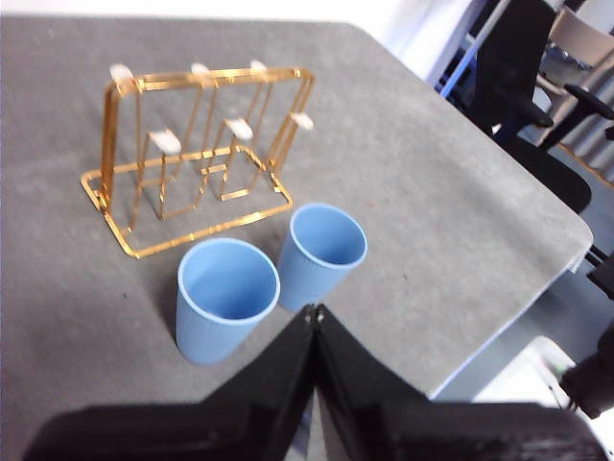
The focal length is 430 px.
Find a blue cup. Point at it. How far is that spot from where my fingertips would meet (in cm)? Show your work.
Where the fingertips would meet: at (313, 319), depth ~ 13.3 cm
Blue cup: at (228, 280), depth ~ 41.2 cm
Forward = object depth - fingertip depth = 41.2 - 13.3 = 27.9 cm
Right of the fingertips ~ -8.1 cm
Down from the fingertips ~ 2.0 cm
Total distance = sqrt(forward**2 + right**2 + down**2) = sqrt(27.9**2 + (-8.1)**2 + 2.0**2) = 29.1 cm
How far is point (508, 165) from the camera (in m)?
0.935
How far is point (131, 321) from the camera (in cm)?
41.8
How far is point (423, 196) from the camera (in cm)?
74.2
